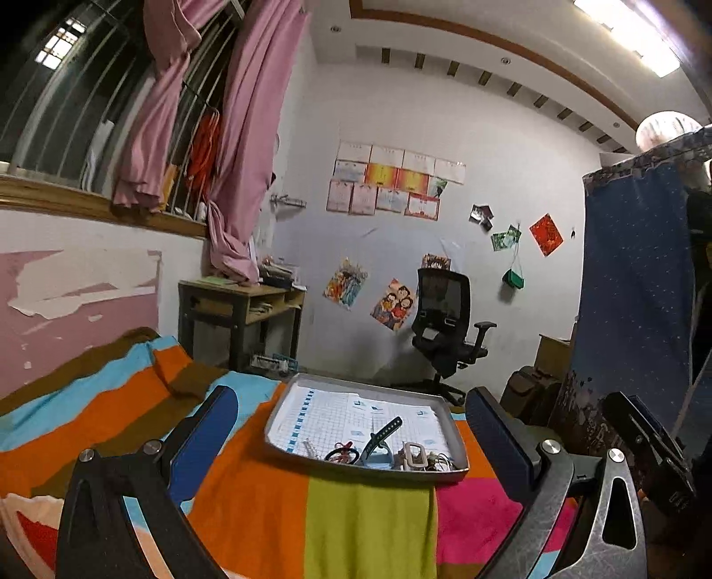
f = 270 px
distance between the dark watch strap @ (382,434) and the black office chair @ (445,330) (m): 1.44
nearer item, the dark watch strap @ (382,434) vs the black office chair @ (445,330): dark watch strap
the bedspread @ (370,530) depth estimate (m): 0.30
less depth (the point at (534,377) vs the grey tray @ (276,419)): grey tray @ (276,419)
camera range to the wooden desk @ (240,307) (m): 1.14
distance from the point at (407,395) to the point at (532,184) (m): 2.62
